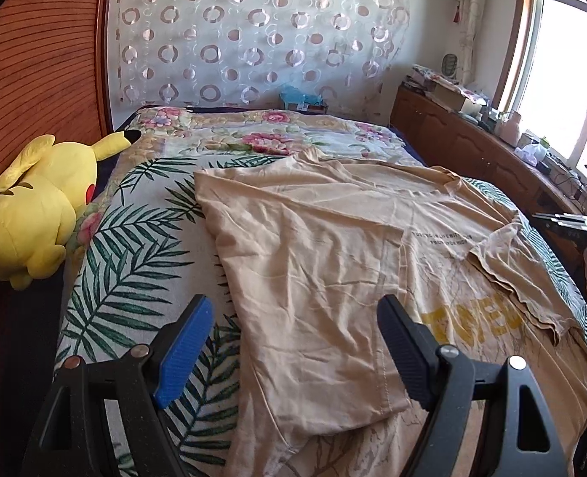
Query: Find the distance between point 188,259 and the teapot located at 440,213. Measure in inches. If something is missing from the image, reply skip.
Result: skip
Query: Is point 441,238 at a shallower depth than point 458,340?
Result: No
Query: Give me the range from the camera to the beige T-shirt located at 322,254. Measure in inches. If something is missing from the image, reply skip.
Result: Approx. 7.8 inches
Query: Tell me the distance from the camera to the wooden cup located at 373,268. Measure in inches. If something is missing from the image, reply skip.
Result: skip
